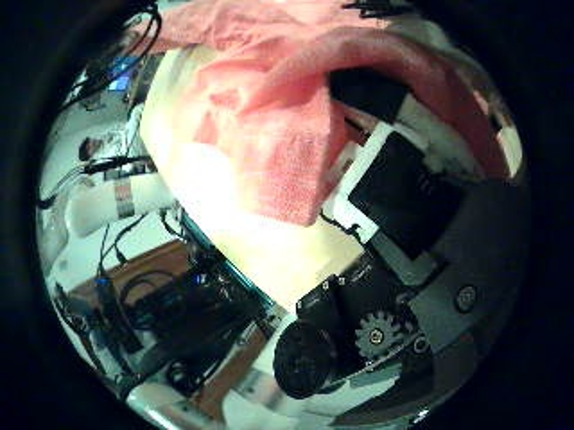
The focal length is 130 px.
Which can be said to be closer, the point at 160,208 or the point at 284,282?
the point at 284,282

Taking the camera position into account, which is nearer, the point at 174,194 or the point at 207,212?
the point at 207,212

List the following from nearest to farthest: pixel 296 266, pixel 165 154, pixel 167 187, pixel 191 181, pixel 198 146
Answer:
pixel 296 266
pixel 198 146
pixel 191 181
pixel 165 154
pixel 167 187

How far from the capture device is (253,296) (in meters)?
0.254

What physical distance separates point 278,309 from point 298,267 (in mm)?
148

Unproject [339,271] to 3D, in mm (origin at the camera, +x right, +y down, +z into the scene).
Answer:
(49, 52, 106)

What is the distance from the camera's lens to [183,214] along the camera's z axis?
31.6 cm

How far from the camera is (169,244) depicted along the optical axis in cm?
120.8

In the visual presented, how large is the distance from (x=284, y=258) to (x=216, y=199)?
0.350 ft

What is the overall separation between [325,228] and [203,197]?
0.159m

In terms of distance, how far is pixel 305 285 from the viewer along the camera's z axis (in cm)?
12.8

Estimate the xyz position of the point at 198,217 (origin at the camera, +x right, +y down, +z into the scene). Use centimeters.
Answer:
(-13.2, 1.0, 18.9)

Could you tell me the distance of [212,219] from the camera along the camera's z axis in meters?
0.171

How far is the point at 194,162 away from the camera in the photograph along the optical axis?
16.0 centimetres

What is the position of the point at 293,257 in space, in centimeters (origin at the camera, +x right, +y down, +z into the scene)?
(1.0, 4.4, 12.5)

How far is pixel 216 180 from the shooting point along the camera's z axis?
0.482 ft

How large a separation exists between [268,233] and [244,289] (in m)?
0.205

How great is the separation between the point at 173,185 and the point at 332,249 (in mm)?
286

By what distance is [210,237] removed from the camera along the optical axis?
0.609 ft

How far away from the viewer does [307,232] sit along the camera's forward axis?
0.364 feet

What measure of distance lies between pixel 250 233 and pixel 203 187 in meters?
0.092

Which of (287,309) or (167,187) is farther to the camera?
(167,187)

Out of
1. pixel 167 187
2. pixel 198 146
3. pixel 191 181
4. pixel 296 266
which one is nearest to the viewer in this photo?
pixel 296 266
